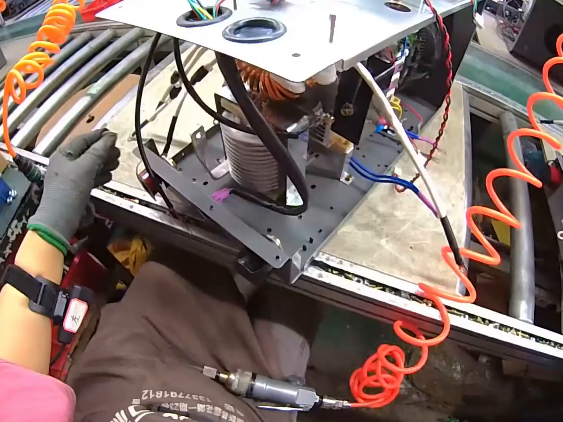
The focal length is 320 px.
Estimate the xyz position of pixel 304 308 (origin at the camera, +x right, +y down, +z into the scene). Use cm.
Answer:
(4.1, 17.2, 55.3)

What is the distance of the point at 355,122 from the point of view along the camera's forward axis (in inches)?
14.38

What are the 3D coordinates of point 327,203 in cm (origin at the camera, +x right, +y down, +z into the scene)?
(6.6, -1.1, 46.5)

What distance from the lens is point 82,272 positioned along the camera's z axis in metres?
0.70

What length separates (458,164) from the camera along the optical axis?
0.54 m

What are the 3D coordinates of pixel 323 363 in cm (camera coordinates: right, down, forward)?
(14.9, 56.1, 108.5)

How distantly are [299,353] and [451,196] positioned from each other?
14.57 inches

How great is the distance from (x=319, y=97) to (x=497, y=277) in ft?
3.21

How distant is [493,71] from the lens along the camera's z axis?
0.76 m

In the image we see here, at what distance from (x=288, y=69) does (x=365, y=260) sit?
320mm

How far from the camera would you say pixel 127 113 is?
23.89 inches

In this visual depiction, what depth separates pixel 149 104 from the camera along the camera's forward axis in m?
0.61

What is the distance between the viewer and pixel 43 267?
254mm

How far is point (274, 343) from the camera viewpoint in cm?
49.5

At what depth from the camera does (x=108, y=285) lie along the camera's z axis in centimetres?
80.2
